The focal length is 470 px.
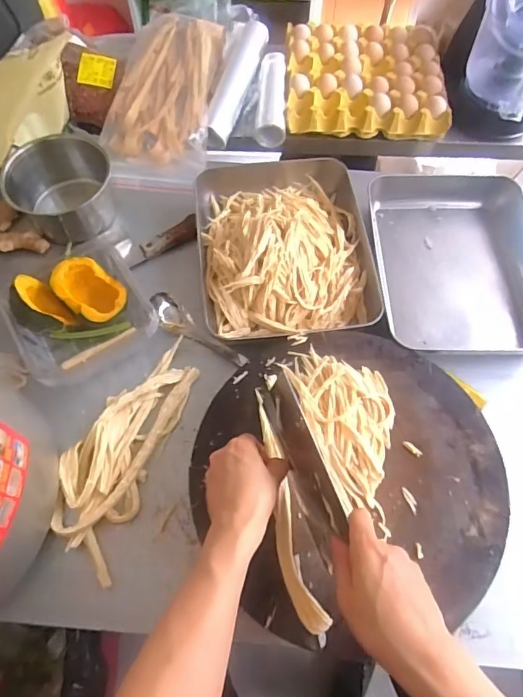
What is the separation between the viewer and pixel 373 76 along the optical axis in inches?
35.29

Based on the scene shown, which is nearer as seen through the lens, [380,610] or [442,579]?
[380,610]

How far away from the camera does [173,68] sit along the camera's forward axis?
2.844 feet

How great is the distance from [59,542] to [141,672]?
0.27m

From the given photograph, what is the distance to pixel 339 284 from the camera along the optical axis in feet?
2.15

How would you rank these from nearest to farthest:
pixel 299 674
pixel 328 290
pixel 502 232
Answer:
pixel 328 290
pixel 502 232
pixel 299 674

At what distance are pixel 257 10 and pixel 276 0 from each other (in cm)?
6.5

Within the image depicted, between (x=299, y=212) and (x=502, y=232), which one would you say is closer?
(x=299, y=212)

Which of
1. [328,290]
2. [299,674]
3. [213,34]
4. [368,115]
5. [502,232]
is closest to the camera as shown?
[328,290]

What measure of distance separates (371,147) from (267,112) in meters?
0.29

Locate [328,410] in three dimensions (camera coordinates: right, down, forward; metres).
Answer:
(0.077, 0.071, 0.542)

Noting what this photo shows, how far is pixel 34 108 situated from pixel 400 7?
60.73 inches

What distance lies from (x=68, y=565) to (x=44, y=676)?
0.63m

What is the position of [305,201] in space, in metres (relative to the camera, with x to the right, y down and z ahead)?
(0.065, -0.217, 0.696)

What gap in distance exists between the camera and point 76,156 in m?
0.69

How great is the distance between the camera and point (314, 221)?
2.207 ft

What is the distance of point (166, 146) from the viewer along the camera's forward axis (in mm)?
783

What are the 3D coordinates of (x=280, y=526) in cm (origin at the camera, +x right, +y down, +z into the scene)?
(2.0, 18.7, 49.5)

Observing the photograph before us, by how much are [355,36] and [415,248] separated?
51.4cm

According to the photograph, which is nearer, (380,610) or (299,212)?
(380,610)

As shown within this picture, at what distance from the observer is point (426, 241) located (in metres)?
0.72

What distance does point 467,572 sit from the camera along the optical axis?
48.1cm

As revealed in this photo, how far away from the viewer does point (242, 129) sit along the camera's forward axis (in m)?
0.88
